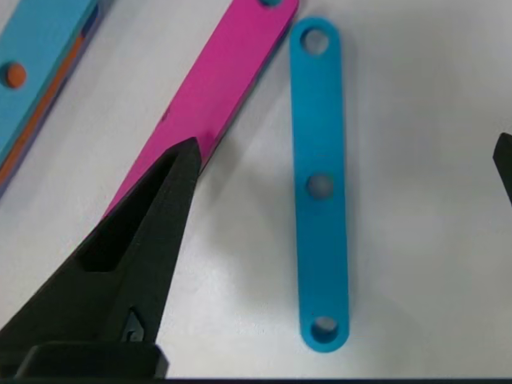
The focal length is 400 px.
(1) the blue strip at (317, 98), width
A) 0.031 meters
B) 0.017 meters
Solution: B
(2) Sanity check: how long is the blue strip at (317, 98) really?
A) 0.117 meters
B) 0.165 meters
Solution: A
(3) If I'm looking through this camera, how far away is the long pink plastic strip at (246, 36)?
A) 0.135 meters
B) 0.281 meters
Solution: A
